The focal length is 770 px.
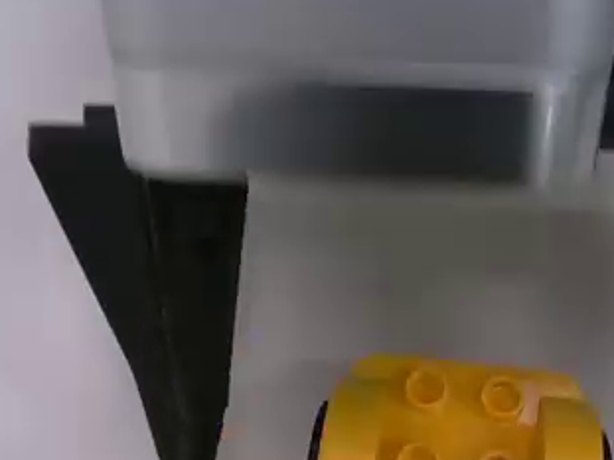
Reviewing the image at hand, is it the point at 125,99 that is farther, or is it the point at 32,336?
the point at 32,336

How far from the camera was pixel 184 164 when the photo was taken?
9.0 centimetres

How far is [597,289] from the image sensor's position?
0.616 feet

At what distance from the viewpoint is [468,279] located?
0.636 ft

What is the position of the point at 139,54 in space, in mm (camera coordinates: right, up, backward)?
(-18, 18, -85)

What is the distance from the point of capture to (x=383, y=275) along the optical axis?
0.20m

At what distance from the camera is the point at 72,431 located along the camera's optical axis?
190mm

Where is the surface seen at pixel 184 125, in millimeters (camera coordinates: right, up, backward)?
(-13, 11, -88)

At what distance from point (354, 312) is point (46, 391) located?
0.261 feet

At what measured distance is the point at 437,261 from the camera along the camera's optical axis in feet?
0.65

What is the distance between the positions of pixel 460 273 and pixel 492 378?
0.184 feet

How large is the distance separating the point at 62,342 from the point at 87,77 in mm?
84

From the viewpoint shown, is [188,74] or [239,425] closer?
[188,74]

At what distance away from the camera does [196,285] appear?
14.8 cm

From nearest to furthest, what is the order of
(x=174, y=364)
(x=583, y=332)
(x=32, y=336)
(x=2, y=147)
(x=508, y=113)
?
(x=508, y=113)
(x=174, y=364)
(x=583, y=332)
(x=32, y=336)
(x=2, y=147)

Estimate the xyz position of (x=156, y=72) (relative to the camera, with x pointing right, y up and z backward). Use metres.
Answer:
(-0.016, 0.017, -0.086)

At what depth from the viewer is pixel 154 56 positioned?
0.09 m

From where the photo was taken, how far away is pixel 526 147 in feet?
0.26

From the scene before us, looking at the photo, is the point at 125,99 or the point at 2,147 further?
the point at 2,147

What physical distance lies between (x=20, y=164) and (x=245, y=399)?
3.88 inches

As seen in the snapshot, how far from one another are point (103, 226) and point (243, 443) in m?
0.07

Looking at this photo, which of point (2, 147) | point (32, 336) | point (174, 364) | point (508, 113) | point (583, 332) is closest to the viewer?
point (508, 113)
